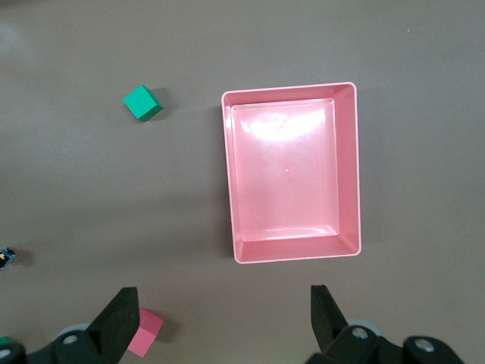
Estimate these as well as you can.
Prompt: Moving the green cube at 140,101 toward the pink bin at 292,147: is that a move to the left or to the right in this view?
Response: right

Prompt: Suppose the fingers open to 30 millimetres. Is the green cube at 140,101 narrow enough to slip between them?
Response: no

